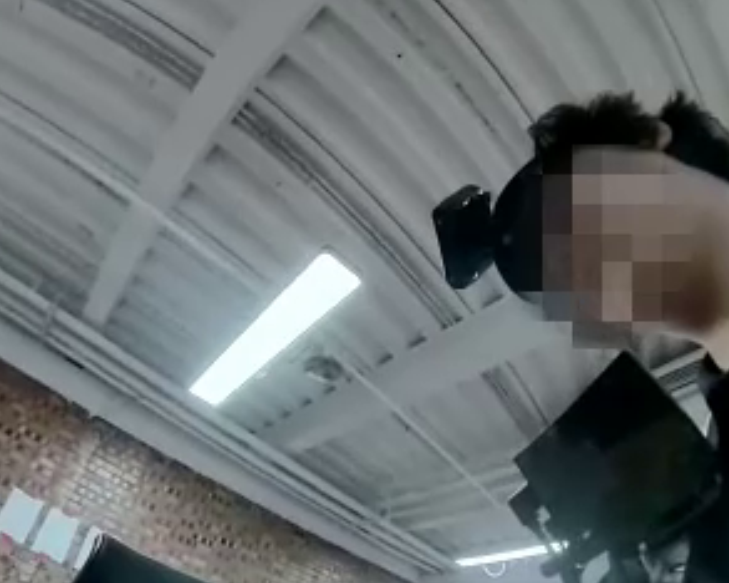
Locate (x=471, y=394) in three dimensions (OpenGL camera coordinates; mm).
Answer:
(733, -654, -2517)

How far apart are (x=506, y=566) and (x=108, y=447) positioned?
4.035 m

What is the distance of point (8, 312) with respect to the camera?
1760mm

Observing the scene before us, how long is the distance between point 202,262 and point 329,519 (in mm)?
2538

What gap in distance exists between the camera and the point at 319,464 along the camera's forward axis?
3.116m

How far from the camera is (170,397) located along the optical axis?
7.258ft

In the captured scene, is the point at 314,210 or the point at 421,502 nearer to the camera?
the point at 314,210

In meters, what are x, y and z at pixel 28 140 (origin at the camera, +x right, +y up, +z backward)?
(-1.740, 1.003, -1.616)

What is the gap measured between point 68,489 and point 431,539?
11.653ft

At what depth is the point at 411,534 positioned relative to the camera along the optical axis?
3303mm

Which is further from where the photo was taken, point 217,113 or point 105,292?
point 105,292

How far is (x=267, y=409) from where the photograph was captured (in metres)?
2.809

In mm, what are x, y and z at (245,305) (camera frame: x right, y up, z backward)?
(-714, -63, -2242)

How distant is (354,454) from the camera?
3016 millimetres

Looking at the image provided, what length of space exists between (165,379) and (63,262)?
43.17 inches

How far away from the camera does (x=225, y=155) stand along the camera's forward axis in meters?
1.770

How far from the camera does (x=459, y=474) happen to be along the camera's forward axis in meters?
2.904

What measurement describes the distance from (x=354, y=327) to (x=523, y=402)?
1.267 m

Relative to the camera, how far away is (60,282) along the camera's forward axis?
2.153 metres

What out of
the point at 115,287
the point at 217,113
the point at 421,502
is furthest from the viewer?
the point at 421,502

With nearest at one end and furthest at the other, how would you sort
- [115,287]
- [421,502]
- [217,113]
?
[217,113] < [115,287] < [421,502]

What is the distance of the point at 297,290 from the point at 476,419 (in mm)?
1818

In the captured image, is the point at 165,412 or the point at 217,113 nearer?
the point at 217,113
